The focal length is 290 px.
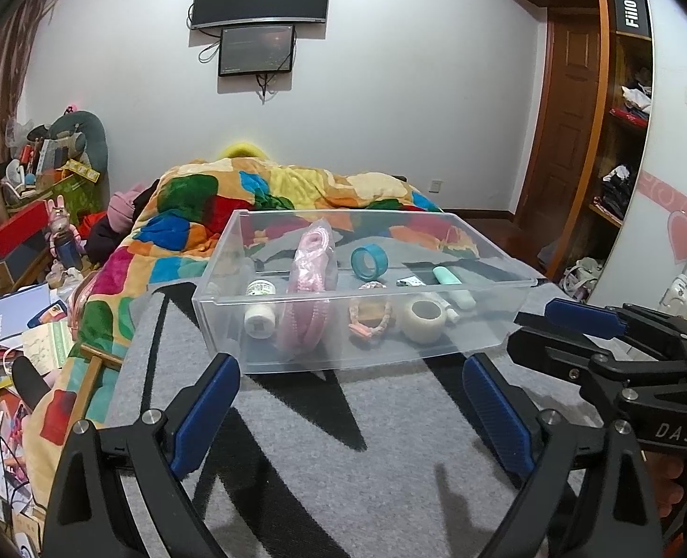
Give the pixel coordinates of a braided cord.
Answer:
(369,318)

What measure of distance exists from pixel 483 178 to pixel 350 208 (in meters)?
1.719

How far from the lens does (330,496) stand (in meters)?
0.128

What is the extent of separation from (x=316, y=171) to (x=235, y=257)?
0.678 m

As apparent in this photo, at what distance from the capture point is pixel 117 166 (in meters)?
1.239

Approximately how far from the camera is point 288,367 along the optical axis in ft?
0.656

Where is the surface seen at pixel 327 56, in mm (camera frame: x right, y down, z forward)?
(-102, -1240, 1266)

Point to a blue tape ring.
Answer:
(369, 263)

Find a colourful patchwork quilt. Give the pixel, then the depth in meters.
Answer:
(239, 203), 0.671 meters

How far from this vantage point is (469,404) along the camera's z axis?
7.23 inches

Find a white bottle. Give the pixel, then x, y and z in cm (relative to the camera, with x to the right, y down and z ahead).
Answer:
[260,318], at (-5.0, 2.4, 16.9)

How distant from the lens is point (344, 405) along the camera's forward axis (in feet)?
0.606

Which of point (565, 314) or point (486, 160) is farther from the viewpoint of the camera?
point (486, 160)

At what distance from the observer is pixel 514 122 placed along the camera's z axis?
5.760 feet

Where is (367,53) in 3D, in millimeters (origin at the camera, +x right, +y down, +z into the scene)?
(126, -1304, 1296)

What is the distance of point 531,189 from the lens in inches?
75.61

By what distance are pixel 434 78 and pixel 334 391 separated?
76.69 inches

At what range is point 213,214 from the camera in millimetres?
632

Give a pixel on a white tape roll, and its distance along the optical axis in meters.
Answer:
[423, 321], 0.197 meters

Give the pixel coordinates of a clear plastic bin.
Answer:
(475, 335)

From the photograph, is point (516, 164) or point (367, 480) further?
point (516, 164)

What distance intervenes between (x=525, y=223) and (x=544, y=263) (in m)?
0.666

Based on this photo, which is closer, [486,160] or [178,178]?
[178,178]
